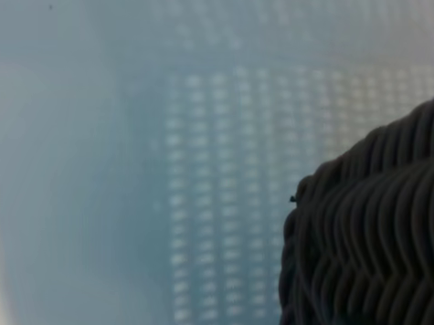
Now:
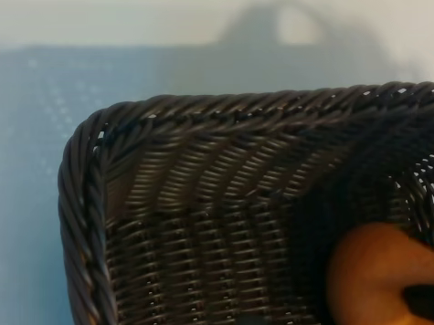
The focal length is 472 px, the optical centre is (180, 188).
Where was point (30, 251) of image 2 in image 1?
[222, 167]
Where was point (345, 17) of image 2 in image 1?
out of view
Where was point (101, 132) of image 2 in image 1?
moved
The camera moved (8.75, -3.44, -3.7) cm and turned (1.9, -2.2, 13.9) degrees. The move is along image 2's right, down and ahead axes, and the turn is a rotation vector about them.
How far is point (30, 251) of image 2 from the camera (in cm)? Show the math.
Same point in image 1: (222, 167)
Lens distortion: small
Without the rotation = (222, 167) rotated by (-1.9, 2.2, -13.9) degrees = (236, 171)
Parallax in x = 236 − 30 = 206 px
Pixels from centre = 236 − 180 = 56 px
Depth = (focal length × move right − pixels from centre × move ahead) / parallax = (472 × 8.75 − 56 × (-3.7)) / 206 = (4130 − (-207.2)) / 206 = 4337.2 / 206 = 21.1 cm
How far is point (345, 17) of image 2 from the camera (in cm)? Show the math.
Same point in image 1: out of view, so can't triangulate
Depth by eye ≈ 28.3 cm
